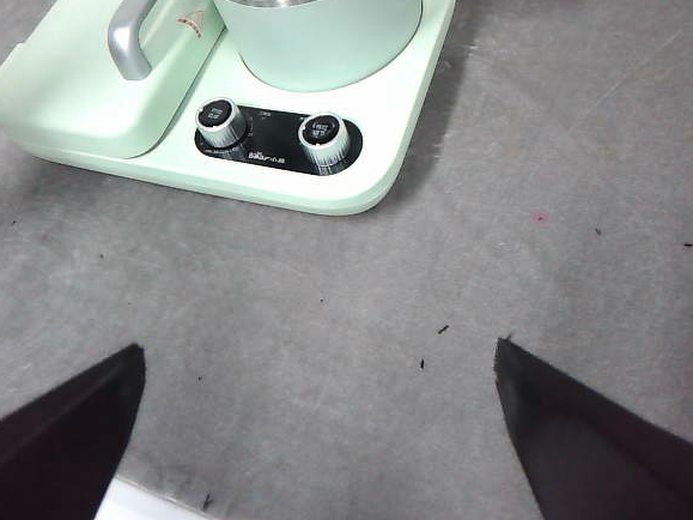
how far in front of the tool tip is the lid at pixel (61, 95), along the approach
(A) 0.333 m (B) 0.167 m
(A)
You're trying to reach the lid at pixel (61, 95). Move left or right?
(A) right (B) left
(B)
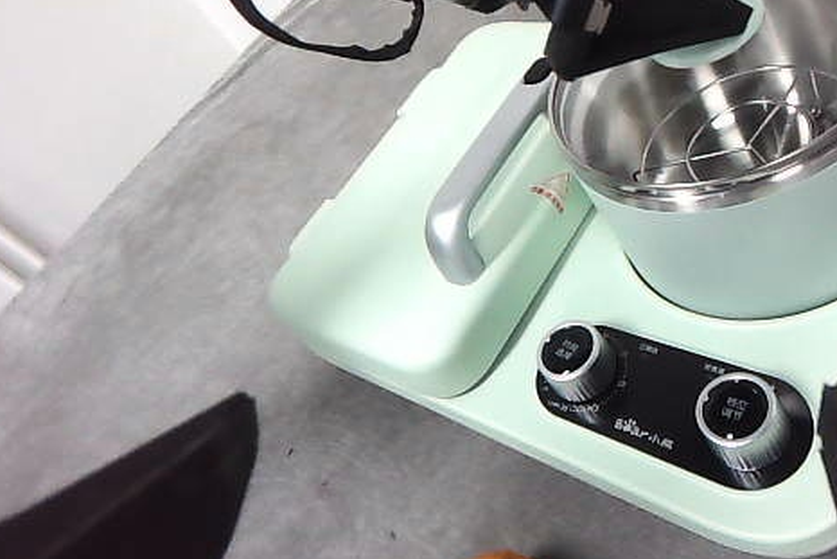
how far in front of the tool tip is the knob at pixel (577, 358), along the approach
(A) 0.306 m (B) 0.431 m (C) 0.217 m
(C)
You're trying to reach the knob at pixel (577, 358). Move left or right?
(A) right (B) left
(A)
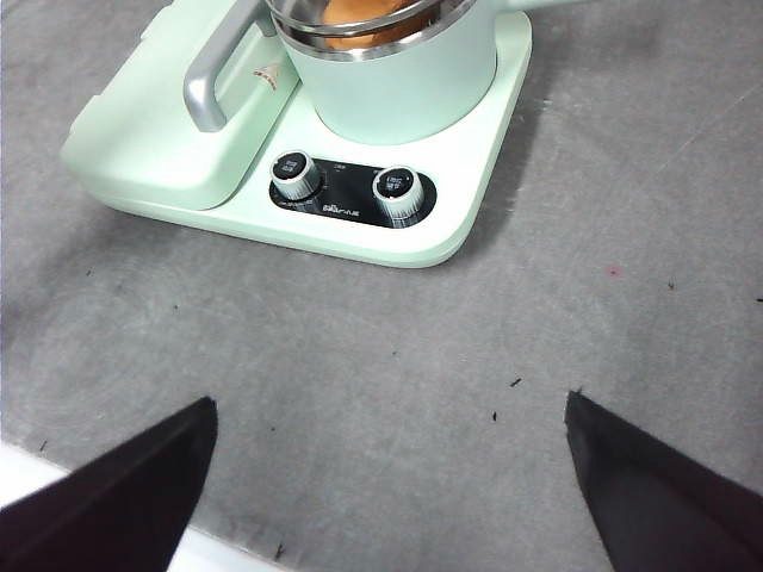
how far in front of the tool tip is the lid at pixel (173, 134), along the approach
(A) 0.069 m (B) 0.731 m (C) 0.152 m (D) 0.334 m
(D)
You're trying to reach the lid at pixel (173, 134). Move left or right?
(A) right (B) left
(B)
